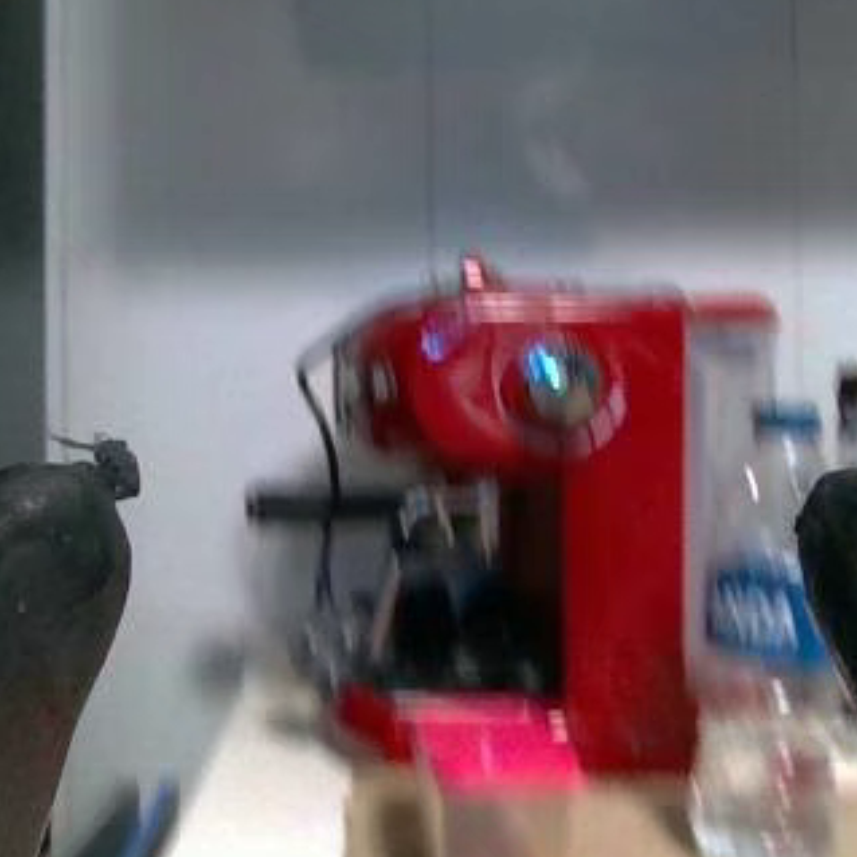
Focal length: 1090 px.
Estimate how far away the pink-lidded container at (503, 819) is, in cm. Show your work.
Physical size ~ 5.4 cm
Endpoints: (429, 823), (568, 817)
Apparent size = sqrt((568 - 429)**2 + (823 - 817)**2) = 139 px
Depth = focal length * physical size / apparent size = 1090 * 5.4 / 139 = 42.3 cm
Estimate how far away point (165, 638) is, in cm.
78.0
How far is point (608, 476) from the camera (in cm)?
57.9
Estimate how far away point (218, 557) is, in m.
0.786
